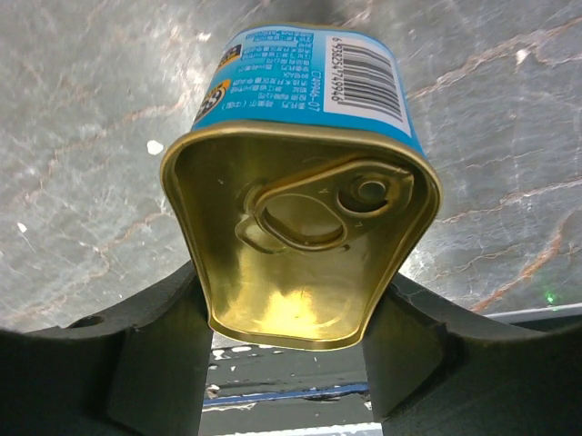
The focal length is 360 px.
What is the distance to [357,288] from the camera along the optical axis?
0.099 meters

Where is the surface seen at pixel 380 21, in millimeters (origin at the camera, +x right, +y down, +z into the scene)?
(34, -74, 132)

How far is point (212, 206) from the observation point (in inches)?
3.11

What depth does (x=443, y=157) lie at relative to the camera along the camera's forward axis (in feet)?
0.531

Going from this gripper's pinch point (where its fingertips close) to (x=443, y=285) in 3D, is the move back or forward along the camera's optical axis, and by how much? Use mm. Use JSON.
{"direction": "forward", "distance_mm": 57}

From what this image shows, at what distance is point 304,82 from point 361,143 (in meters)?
0.020

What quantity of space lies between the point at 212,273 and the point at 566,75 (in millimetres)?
155

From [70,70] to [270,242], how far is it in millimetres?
125

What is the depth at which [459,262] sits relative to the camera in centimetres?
19.6

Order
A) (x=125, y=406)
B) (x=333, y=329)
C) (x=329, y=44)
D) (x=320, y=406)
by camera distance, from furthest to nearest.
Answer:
(x=320, y=406) → (x=333, y=329) → (x=329, y=44) → (x=125, y=406)

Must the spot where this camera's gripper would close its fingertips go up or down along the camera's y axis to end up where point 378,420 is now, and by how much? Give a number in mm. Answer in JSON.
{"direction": "down", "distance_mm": 44}

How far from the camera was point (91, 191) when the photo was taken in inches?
7.05

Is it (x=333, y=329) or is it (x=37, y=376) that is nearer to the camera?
(x=37, y=376)

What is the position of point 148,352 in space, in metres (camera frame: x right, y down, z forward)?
(-0.029, 0.027, 0.072)

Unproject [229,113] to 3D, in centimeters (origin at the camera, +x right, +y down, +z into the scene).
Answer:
(-1.1, -2.0, 6.6)

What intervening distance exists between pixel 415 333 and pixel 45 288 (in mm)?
234

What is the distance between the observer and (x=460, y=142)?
0.157 meters

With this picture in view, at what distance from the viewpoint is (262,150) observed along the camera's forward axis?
0.067 meters

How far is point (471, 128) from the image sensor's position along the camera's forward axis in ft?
0.503

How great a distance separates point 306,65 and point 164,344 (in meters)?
0.070

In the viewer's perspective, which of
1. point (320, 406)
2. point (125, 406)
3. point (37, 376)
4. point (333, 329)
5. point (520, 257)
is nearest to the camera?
point (37, 376)

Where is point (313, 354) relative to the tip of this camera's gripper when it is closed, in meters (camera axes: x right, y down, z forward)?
(0.018, 0.078, 0.098)

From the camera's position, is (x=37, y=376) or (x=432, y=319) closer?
(x=37, y=376)

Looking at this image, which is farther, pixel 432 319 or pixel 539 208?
pixel 539 208

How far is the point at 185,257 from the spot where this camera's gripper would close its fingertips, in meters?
0.079

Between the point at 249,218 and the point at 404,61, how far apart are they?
0.331ft

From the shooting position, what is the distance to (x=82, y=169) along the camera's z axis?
0.565 ft
